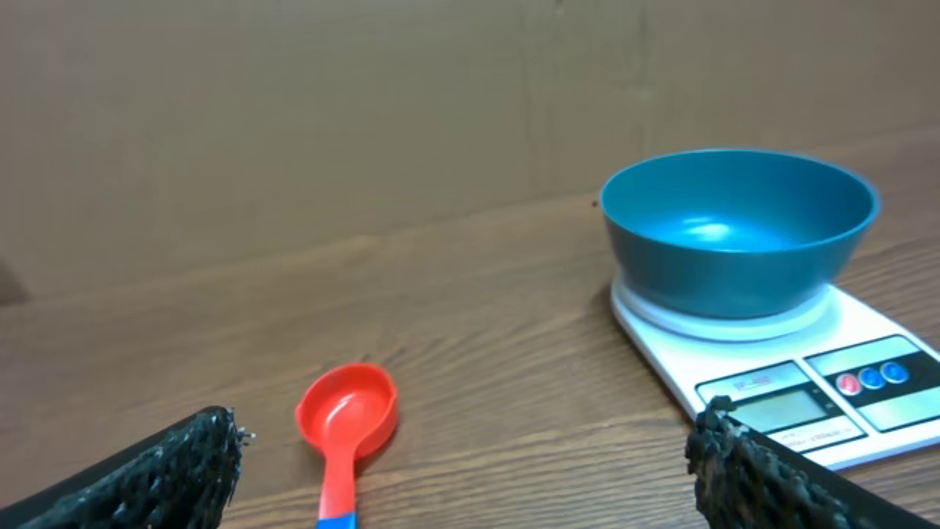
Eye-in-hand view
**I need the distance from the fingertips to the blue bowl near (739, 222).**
37.2 cm

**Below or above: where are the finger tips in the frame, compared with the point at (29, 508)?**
Above

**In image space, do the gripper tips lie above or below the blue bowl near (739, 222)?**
Below

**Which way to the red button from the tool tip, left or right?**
Right

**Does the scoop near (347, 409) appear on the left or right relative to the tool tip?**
Left

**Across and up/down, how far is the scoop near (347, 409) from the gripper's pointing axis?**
Left: 8.5 cm, then down: 16.1 cm

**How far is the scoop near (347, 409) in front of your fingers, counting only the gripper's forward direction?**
18.1 cm

